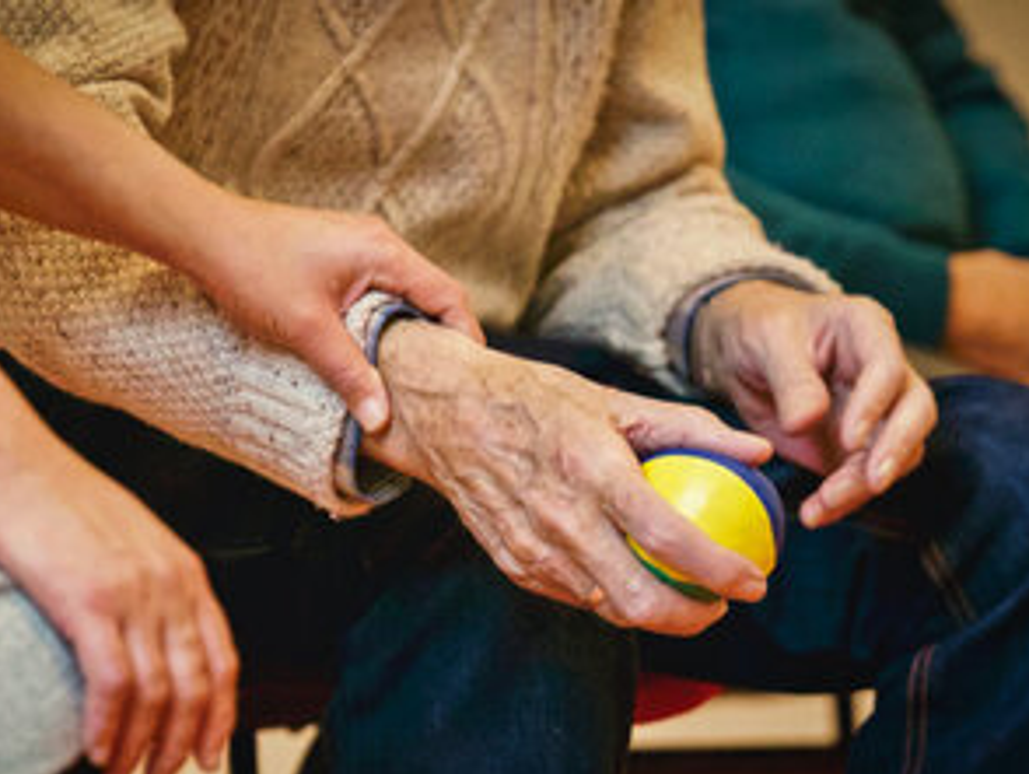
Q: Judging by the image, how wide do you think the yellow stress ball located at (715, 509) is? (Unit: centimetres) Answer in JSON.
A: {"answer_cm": 6.0}
